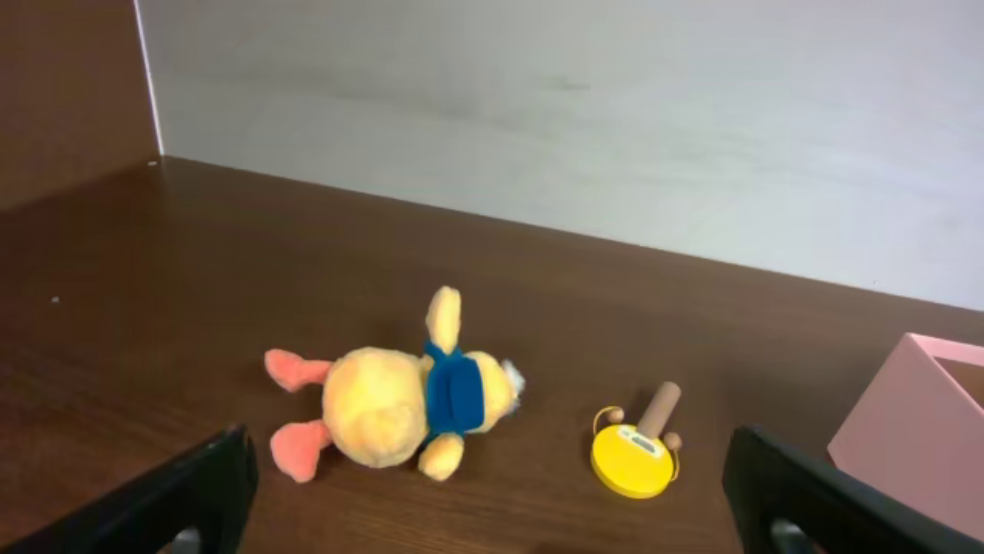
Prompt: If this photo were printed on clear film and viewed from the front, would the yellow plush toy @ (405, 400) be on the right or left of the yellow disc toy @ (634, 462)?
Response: Left.

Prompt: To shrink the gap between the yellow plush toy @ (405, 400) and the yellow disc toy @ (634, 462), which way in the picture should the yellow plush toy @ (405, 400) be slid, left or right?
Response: Right.

